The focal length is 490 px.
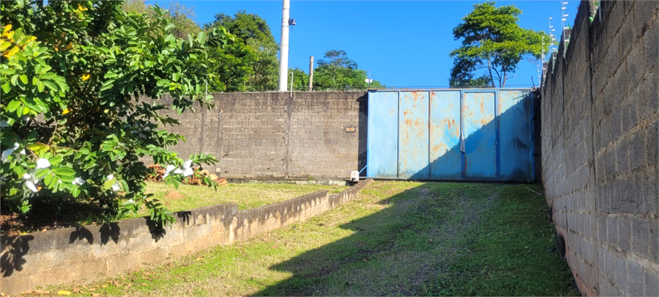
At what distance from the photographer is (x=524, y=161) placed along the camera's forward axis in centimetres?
1438

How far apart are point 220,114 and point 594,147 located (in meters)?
14.2

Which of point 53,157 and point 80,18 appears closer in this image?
point 53,157

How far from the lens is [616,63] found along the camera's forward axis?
3135mm

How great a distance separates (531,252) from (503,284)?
165 centimetres

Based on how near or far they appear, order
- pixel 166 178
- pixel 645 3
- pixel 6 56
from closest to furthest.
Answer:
pixel 645 3
pixel 6 56
pixel 166 178

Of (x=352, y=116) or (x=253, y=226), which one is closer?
(x=253, y=226)

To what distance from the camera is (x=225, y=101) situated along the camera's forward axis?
16.8 m

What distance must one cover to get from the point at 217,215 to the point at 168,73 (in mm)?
2947

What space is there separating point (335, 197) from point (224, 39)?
670 centimetres

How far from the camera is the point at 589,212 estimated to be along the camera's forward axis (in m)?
4.19

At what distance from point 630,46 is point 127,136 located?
4654 mm

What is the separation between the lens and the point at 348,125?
52.1 ft

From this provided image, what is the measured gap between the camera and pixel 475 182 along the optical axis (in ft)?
47.9

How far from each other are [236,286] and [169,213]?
47.6 inches

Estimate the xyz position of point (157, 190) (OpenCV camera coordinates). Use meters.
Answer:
(-3.95, 0.96, 11.17)

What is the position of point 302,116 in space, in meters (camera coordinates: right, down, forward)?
(-0.92, -1.08, 16.23)

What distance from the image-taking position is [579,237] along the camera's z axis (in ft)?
15.7

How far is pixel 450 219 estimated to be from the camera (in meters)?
9.65

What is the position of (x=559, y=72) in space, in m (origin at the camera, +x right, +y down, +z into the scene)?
(3.10, -1.01, 6.52)

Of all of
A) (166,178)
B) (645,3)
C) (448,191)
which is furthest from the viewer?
(448,191)

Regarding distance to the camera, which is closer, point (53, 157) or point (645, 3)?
point (645, 3)

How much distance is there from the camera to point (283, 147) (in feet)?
53.6
